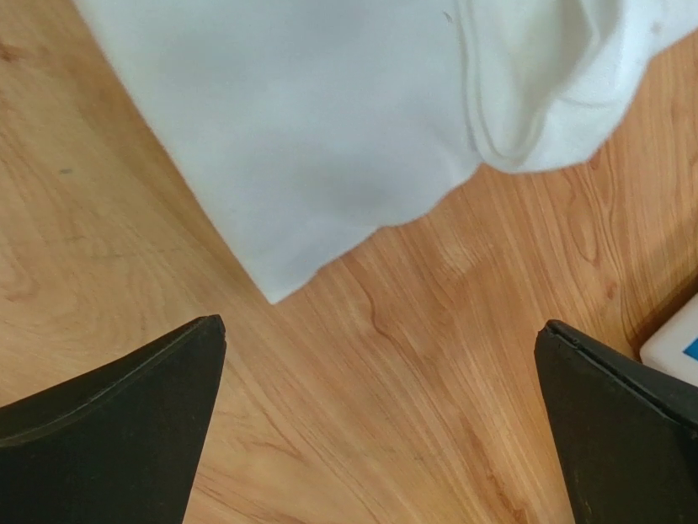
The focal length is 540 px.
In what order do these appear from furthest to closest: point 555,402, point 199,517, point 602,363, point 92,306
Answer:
1. point 199,517
2. point 92,306
3. point 555,402
4. point 602,363

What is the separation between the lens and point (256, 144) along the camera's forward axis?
0.505 feet

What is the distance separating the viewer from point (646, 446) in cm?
8.5

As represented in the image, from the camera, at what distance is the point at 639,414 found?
0.087 m

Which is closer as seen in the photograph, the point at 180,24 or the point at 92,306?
the point at 180,24

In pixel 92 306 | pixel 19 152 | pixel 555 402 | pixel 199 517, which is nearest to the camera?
pixel 555 402

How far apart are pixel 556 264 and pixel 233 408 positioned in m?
0.167

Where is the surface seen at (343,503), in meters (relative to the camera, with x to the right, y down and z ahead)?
(-0.002, 0.118, 0.265)

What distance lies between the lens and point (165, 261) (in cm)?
18.0

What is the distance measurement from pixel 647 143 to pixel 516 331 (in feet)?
0.372

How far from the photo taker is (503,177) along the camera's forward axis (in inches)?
8.99

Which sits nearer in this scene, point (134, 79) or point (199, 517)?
point (134, 79)

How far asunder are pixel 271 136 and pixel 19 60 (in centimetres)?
6.5

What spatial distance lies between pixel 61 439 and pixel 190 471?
5.6cm

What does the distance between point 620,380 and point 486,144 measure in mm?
88

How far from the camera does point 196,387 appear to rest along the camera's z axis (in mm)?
132

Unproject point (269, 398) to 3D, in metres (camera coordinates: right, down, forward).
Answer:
(-0.031, 0.055, 0.220)

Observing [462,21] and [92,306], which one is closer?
[462,21]

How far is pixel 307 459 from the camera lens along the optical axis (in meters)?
0.243

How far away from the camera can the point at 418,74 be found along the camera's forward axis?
6.07 inches

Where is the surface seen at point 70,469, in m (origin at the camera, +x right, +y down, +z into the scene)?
(-0.040, 0.030, 0.080)

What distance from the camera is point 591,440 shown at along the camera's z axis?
10.8 cm

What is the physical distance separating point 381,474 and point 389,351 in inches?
2.88
